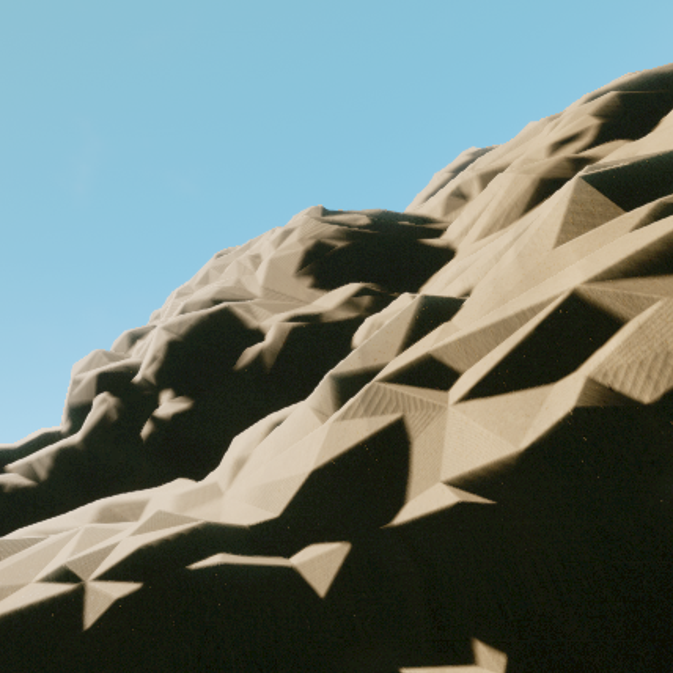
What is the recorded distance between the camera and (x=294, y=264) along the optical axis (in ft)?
41.9

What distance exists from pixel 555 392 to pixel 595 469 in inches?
22.2

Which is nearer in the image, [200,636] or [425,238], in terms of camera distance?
[200,636]

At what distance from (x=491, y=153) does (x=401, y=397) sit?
1117 centimetres

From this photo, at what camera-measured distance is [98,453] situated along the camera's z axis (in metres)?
10.3

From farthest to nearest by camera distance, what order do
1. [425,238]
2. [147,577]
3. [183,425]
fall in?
[425,238], [183,425], [147,577]

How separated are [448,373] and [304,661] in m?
2.43

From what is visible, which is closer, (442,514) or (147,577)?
(442,514)

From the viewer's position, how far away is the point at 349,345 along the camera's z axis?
8.60 m

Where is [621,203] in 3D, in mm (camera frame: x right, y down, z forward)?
(2294, -1058, 3905)

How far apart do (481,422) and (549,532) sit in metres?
0.82

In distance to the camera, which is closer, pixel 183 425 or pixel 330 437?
pixel 330 437

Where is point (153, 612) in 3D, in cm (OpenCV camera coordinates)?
(-124, 190, 347)

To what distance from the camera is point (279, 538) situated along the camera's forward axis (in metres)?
4.67

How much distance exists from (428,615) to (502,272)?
288cm

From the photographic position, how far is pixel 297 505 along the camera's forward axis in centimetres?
455

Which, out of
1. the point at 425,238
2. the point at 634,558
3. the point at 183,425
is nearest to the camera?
the point at 634,558

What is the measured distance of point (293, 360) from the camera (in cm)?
927

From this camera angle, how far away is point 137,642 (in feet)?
11.2

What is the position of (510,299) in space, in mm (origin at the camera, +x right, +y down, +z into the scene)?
(1421, -292, 3999)

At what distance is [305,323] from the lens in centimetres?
945

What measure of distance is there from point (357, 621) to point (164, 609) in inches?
56.4

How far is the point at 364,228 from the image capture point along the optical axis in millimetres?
13741
